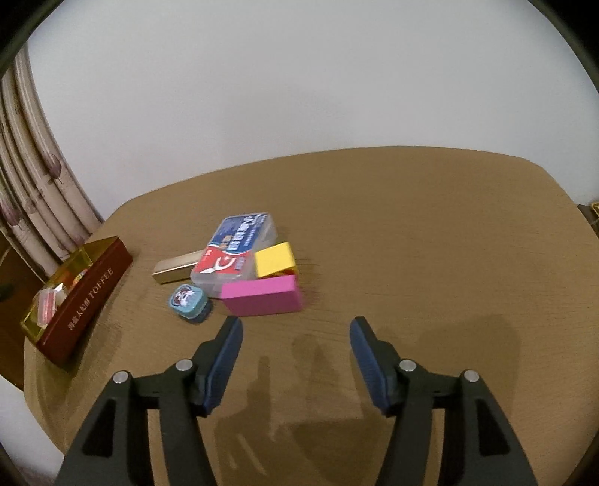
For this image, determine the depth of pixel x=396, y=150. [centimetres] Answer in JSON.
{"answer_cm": 37.3}
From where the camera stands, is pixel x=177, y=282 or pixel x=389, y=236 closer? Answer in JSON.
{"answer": "pixel x=389, y=236"}
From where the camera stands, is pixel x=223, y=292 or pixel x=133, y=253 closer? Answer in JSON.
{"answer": "pixel x=223, y=292"}
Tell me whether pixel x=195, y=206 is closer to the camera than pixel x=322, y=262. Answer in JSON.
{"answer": false}
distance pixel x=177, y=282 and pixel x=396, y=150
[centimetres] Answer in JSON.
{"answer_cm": 42.9}
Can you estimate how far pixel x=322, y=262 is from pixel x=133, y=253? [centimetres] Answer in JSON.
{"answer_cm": 37.5}
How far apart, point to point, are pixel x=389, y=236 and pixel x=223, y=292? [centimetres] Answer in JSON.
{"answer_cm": 17.5}
